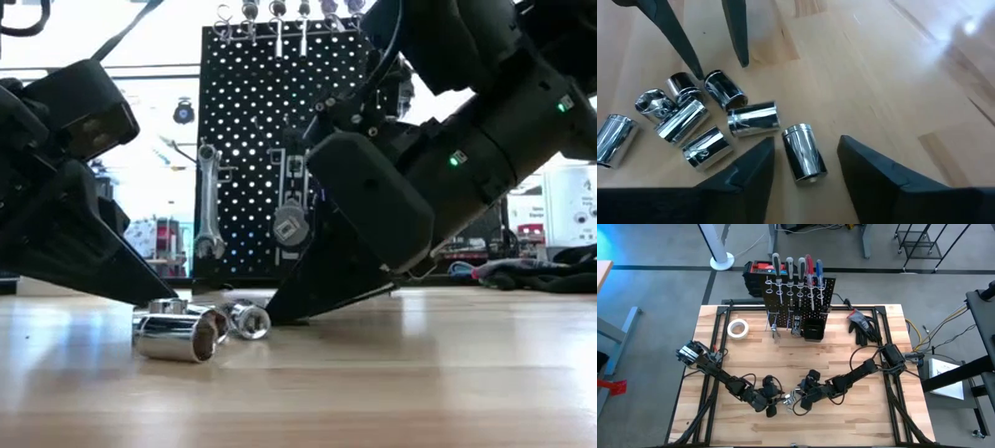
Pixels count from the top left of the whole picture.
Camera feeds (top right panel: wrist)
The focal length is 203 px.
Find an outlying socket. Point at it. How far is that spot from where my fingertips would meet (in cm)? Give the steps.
Where the fingertips would meet: at (814, 144), depth ≈ 10.9 cm
Outlying socket: at (804, 153), depth ≈ 9.5 cm
Ahead = object depth - fingertip depth = 9.5 - 10.9 = -1.4 cm
Right of the fingertips ≈ -0.6 cm
Down from the fingertips ≈ 0.2 cm
Distance = √(ahead² + right² + down²) = √((-1.4)² + (-0.6)² + 0.2²) = 1.5 cm
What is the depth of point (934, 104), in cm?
11.4
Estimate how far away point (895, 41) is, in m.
0.141
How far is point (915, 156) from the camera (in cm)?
10.0
